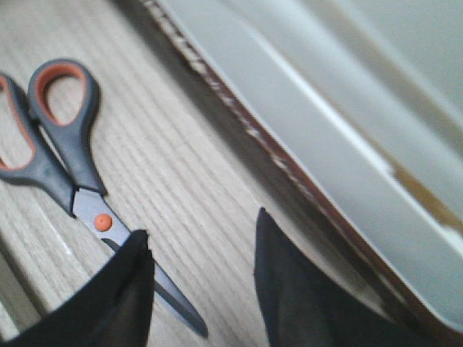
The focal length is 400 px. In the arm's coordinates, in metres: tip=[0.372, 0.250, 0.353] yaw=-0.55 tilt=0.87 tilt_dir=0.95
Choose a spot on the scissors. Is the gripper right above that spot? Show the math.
Scissors: at (76, 188)
Going straight down, the gripper lands at: (193, 308)
Error right in the picture: about -0.066 m
Error up in the picture: about 0.062 m
Picture right, in the arm's axes = (cos(yaw), sin(yaw)) = (cos(-0.55), sin(-0.55)) = (0.853, -0.523)
Picture up, in the arm's axes = (-sin(yaw), cos(yaw)) = (0.523, 0.853)
Move = error right * picture right + error up * picture up = -0.066 * (0.853, -0.523) + 0.062 * (0.523, 0.853) = (-0.024, 0.087) m
New position = tip + move = (0.372, 0.250) + (-0.024, 0.087) = (0.348, 0.337) m
Distance to move = sqrt((-0.024)^2 + 0.087^2) = 0.090 m
Lined up (within 0.02 m)? 0.090 >= 0.02, so no
